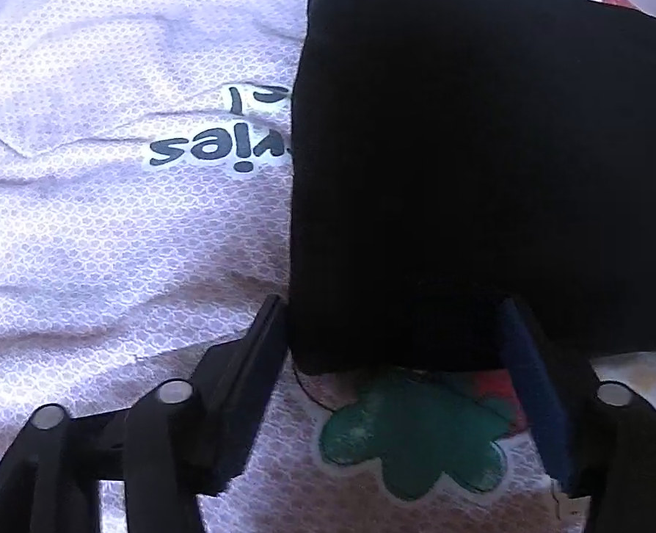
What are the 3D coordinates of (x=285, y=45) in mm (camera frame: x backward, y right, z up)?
(-200, -23, 106)

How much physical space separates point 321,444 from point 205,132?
128 millimetres

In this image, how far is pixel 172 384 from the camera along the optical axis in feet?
0.28

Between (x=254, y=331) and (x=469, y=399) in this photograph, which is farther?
(x=469, y=399)

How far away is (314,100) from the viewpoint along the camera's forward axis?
0.496 ft

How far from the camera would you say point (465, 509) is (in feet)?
0.38

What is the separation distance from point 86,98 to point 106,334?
12.0 centimetres

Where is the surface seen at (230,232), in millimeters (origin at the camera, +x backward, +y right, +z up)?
(-159, -35, 12)

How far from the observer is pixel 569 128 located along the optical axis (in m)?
0.15

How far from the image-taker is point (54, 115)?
7.15 inches

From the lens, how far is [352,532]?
112 millimetres

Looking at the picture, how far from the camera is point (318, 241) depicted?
13.3 centimetres

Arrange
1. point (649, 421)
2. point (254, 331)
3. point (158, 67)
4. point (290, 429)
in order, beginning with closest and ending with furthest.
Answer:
point (649, 421) → point (254, 331) → point (290, 429) → point (158, 67)

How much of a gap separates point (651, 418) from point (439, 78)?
13.8cm

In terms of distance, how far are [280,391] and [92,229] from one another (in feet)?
0.31

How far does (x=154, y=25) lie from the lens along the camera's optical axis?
20.1 centimetres

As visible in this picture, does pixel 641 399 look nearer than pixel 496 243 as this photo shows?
Yes

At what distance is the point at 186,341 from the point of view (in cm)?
13.8

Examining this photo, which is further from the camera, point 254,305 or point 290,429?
point 254,305

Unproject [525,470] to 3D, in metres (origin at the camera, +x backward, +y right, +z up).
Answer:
(-0.119, 0.057, -0.064)

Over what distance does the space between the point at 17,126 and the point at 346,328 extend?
187mm

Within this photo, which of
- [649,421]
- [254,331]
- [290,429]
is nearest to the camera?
[649,421]

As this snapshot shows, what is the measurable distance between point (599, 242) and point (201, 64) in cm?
18.7
